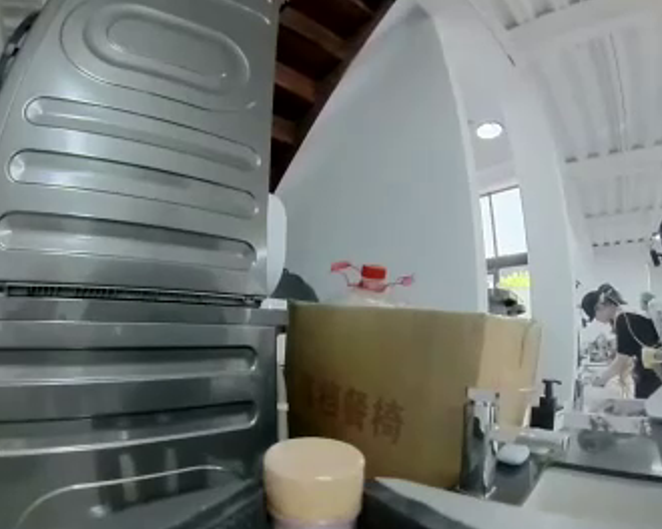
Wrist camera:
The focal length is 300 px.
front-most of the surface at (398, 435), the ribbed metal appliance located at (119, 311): The ribbed metal appliance located at (119, 311).
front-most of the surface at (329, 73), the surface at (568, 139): The surface at (329, 73).
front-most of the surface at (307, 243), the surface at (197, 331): The surface at (197, 331).
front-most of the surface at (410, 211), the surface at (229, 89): The surface at (229, 89).
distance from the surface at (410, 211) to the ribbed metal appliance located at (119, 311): 1186 millimeters.
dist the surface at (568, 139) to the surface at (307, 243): 2748 millimeters.
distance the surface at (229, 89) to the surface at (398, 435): 757 millimeters.
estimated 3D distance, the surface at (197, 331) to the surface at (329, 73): 1694 millimeters.
